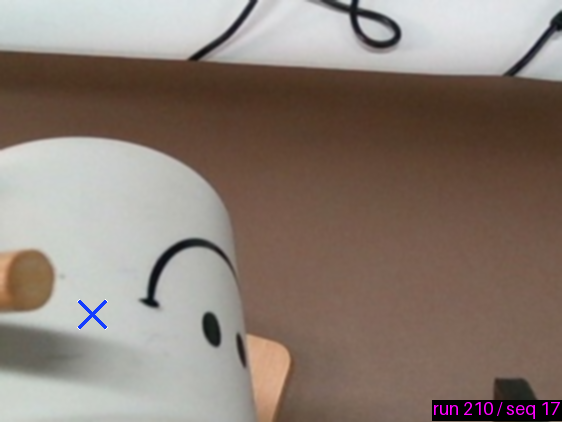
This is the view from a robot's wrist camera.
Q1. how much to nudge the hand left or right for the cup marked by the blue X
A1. 44 mm left

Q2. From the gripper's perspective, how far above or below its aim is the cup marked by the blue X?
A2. 30 mm up

